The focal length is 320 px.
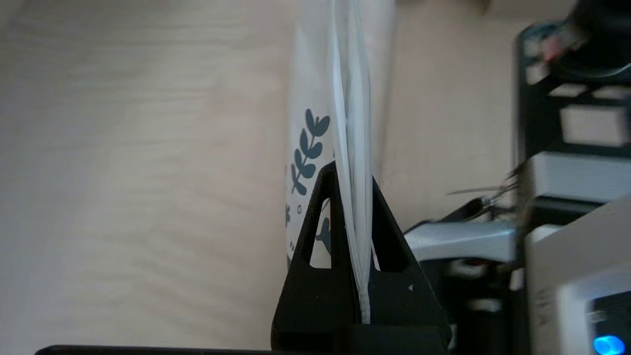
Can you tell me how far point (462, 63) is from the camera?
47.05 inches

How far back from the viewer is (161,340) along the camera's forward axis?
0.17m

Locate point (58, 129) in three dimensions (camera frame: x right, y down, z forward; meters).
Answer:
(-0.196, -0.041, 0.242)

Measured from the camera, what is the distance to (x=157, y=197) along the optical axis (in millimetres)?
208

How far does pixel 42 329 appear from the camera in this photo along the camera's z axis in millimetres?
175

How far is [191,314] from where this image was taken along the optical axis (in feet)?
0.56

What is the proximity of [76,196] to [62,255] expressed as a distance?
0.04 metres

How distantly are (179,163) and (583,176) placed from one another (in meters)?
0.39

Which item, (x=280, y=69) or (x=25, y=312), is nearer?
(x=25, y=312)

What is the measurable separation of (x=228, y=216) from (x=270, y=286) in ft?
0.17

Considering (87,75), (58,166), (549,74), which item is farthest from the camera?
(549,74)

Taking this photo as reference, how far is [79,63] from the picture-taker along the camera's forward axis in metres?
0.28

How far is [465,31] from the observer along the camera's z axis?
1263 millimetres

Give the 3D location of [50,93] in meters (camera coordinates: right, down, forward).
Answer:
(-0.217, -0.073, 0.260)

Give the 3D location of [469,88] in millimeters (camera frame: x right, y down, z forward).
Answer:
(550, -338, 1144)

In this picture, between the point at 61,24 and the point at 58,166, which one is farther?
the point at 61,24

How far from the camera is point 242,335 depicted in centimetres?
16.6

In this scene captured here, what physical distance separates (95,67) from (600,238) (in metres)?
0.42

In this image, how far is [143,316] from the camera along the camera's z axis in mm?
174

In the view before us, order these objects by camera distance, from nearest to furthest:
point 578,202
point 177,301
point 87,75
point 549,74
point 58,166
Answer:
point 177,301 → point 58,166 → point 87,75 → point 578,202 → point 549,74

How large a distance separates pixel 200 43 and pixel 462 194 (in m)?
0.90

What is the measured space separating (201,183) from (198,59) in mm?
126
